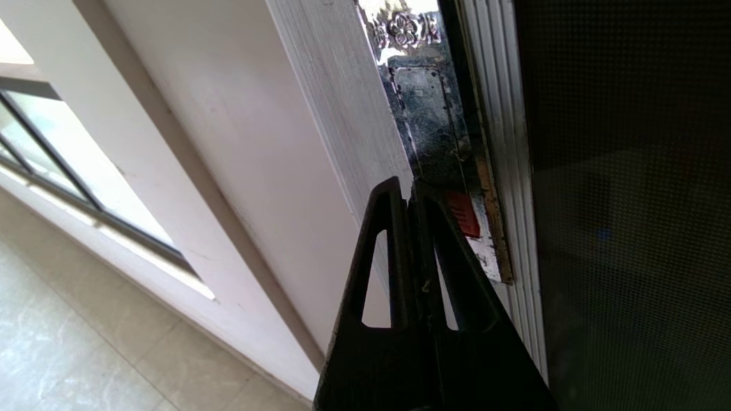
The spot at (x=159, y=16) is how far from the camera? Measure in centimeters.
59.9 cm.

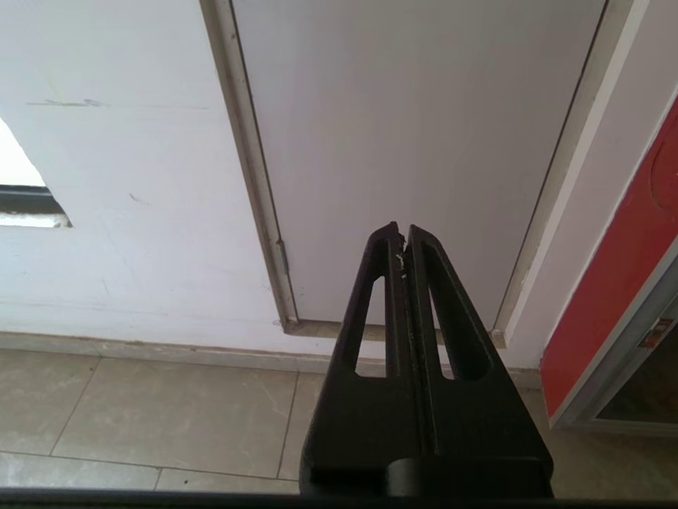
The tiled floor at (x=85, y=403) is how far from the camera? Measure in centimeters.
131.8 cm.

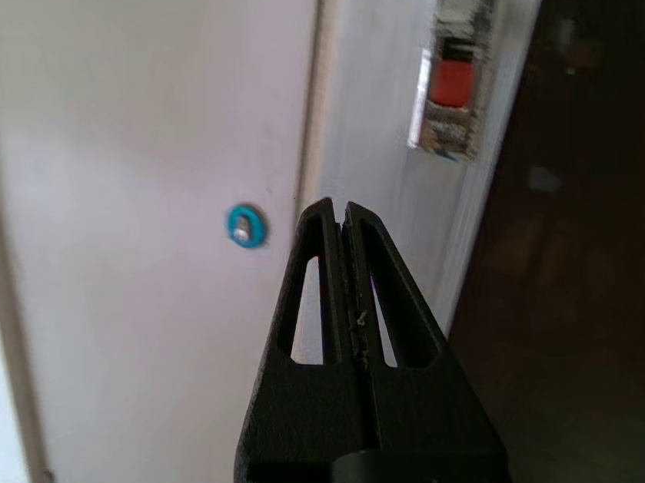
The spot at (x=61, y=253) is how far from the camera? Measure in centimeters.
70.8 cm.

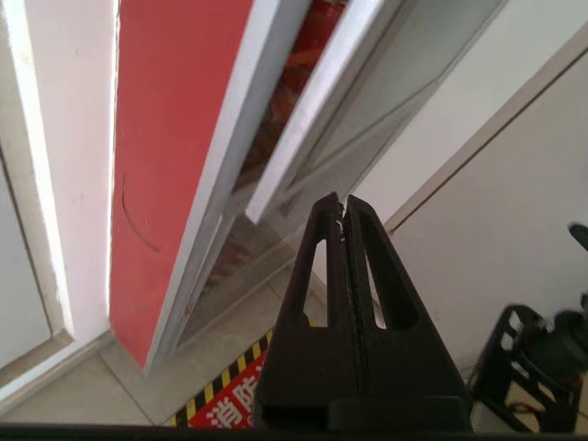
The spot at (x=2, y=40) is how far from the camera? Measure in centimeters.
40.8 cm.

